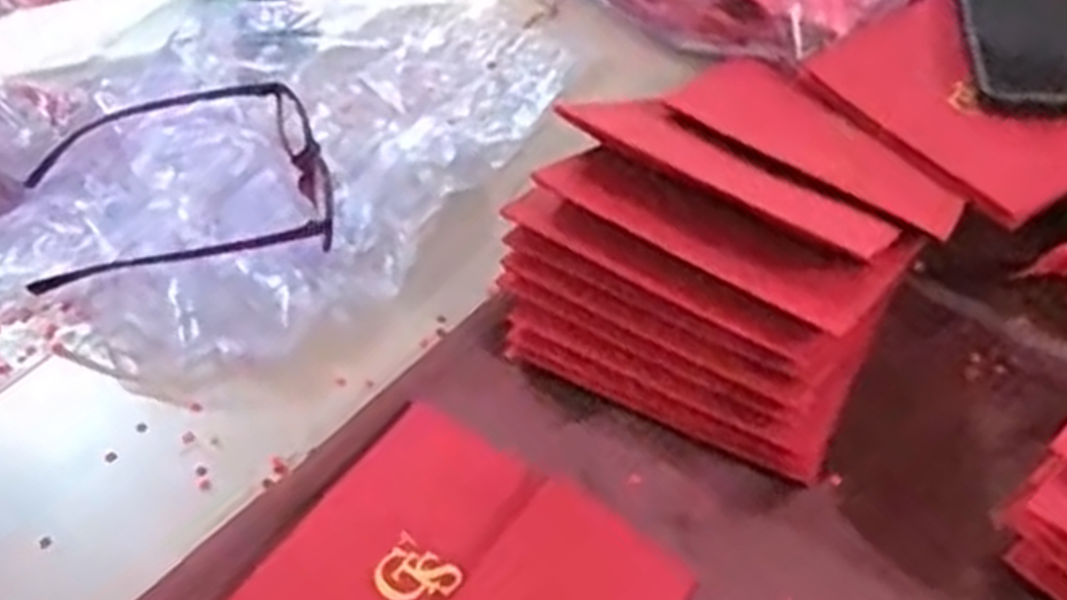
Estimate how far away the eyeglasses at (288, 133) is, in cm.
58.2
